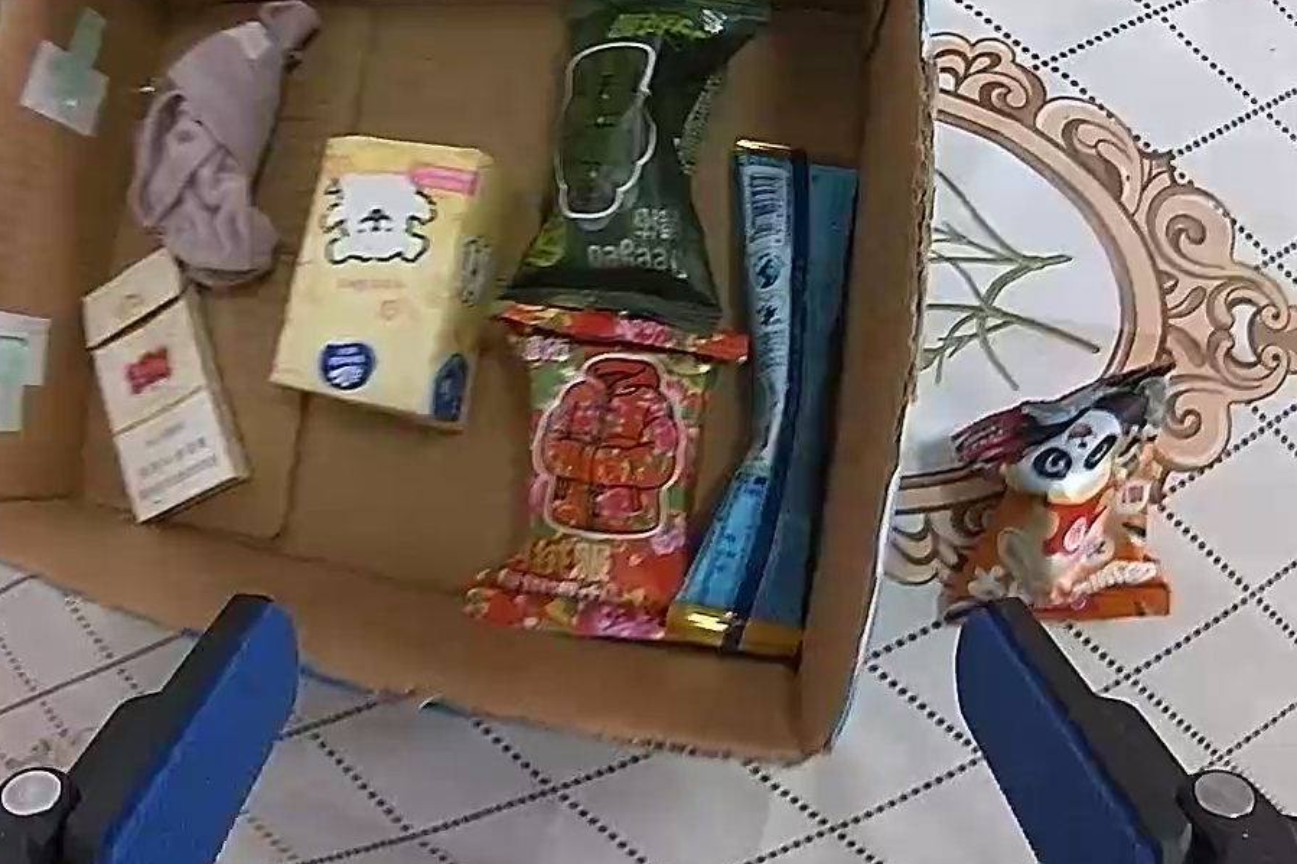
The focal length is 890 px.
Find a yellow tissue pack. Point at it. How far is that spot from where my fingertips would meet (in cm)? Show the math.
Where the fingertips would meet: at (630, 602), depth ~ 12.9 cm
Yellow tissue pack: at (384, 281), depth ~ 29.1 cm
Forward = object depth - fingertip depth = 29.1 - 12.9 = 16.2 cm
Right of the fingertips ~ -8.1 cm
Down from the fingertips ~ -6.2 cm
Distance = sqrt(forward**2 + right**2 + down**2) = sqrt(16.2**2 + (-8.1)**2 + (-6.2)**2) = 19.1 cm
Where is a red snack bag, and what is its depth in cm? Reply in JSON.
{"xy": [610, 485], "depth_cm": 28.4}
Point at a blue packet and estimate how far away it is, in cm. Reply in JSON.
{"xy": [782, 391], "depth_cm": 27.3}
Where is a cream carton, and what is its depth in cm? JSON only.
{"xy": [165, 391], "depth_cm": 33.2}
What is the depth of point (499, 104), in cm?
33.8
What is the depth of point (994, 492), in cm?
29.9
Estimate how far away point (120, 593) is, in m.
0.232
